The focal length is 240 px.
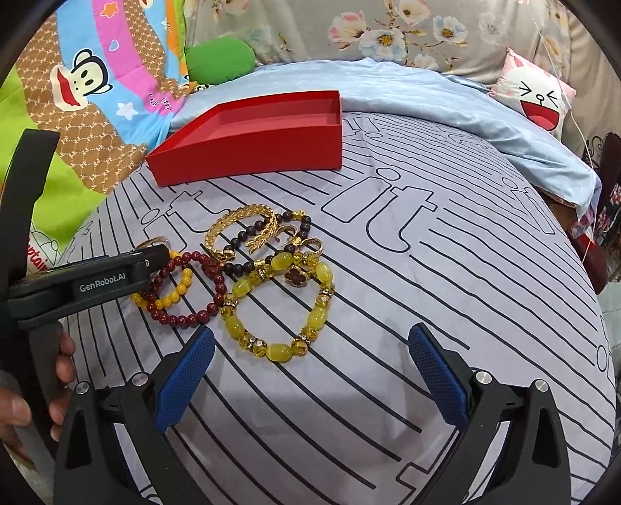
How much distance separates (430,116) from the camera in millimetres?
354

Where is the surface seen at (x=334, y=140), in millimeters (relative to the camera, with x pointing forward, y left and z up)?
(214, -23, 118)

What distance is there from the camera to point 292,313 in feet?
0.464

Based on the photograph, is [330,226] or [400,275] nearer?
[400,275]

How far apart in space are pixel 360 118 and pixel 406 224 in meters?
0.280

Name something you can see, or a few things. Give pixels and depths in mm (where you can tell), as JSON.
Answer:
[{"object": "beads", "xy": [280, 306], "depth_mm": 145}, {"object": "bedsheet", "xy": [427, 318]}]

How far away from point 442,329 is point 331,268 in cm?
8.2

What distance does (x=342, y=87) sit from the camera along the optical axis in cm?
43.2

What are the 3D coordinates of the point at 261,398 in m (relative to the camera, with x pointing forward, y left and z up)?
(0.109, 0.026, -0.071)

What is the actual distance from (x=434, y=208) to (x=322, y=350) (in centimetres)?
15.7

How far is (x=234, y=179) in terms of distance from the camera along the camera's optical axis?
246 mm

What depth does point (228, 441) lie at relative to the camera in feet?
0.303

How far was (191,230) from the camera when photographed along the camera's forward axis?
0.649 feet

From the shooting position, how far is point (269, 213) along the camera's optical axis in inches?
7.41

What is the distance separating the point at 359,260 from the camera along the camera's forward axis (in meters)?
0.162

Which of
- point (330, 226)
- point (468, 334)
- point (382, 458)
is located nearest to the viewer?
point (382, 458)

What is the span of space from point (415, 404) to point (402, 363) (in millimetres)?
24

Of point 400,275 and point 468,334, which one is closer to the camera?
point 468,334
